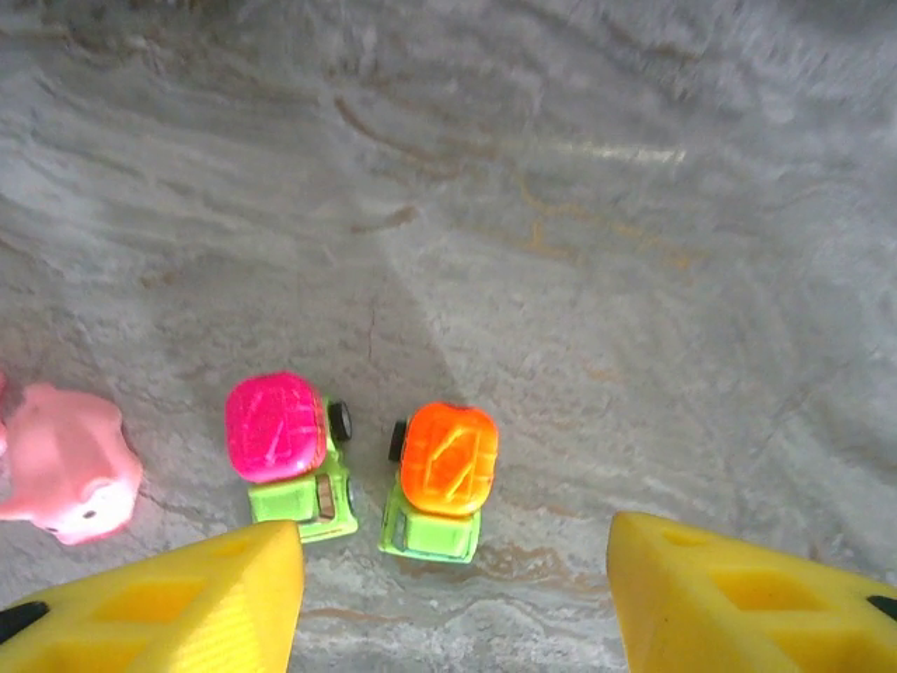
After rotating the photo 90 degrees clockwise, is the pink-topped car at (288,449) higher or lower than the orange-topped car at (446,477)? higher
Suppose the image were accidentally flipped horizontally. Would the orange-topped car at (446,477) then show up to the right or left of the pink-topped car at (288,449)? left
